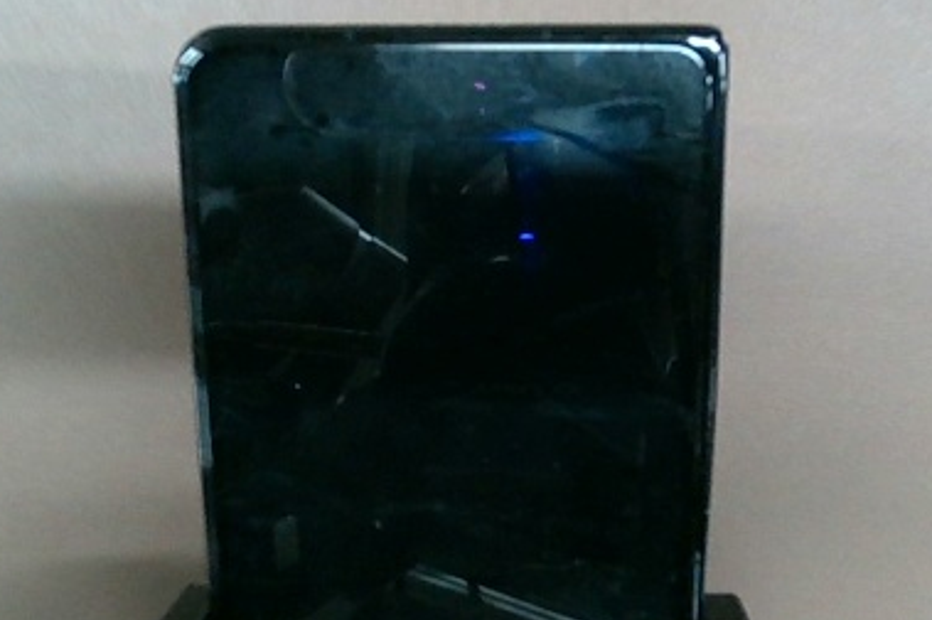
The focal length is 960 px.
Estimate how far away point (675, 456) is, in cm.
12.3
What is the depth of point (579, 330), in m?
0.120
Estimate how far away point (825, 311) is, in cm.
21.5
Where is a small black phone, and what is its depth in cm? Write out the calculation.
Position in the image: (456, 225)
Edge pixels: (202, 436), (709, 436)
Span in pixels = 709 - 202 = 507 px
Real span: about 6.6 cm
Depth = focal length * real span / span in pixels = 960 * 6.6 / 507 = 12.5 cm
